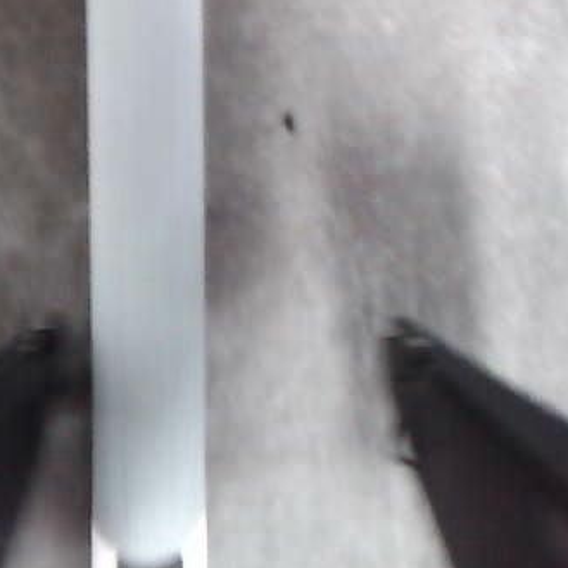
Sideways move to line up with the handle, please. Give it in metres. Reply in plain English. About 0.014m to the left, I think.
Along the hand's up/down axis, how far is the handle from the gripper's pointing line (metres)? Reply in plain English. Approximately 0.028m up.
